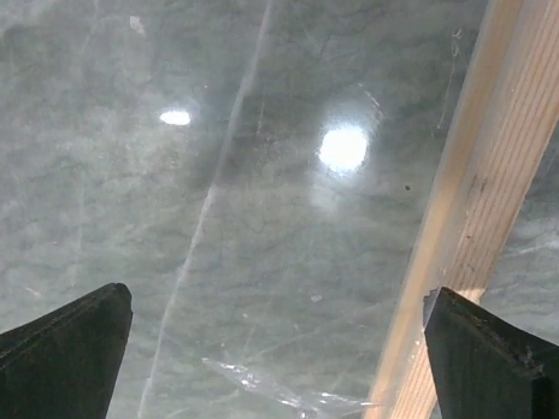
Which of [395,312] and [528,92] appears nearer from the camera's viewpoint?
[528,92]

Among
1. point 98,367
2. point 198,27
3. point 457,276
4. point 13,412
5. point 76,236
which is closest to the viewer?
point 13,412

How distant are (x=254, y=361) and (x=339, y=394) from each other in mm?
39

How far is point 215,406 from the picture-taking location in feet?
0.774

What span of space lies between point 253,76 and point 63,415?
100 millimetres

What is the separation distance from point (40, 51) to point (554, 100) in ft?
0.485

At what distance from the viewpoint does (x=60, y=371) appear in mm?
106

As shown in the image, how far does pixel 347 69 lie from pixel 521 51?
0.045m

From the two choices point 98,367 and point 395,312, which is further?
point 395,312

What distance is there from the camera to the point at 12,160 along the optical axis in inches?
7.17

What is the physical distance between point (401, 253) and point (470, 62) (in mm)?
66

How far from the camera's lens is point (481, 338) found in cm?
10.0

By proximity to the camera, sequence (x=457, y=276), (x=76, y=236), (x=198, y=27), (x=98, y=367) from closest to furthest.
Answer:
(x=98, y=367) < (x=198, y=27) < (x=457, y=276) < (x=76, y=236)

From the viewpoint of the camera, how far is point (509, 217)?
0.159m

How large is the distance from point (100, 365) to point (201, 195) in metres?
0.067

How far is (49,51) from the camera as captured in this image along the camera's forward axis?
15.9 centimetres

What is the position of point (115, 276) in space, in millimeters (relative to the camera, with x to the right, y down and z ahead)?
(-63, 26, 203)

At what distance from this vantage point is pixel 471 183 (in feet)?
0.508

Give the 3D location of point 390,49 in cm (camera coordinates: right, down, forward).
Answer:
(3.0, -4.3, 14.2)

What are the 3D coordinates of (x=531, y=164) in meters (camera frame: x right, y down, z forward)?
(0.074, -0.013, 0.150)

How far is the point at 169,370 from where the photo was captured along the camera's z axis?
0.747 ft

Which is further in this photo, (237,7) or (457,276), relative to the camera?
(457,276)

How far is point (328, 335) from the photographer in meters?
0.201
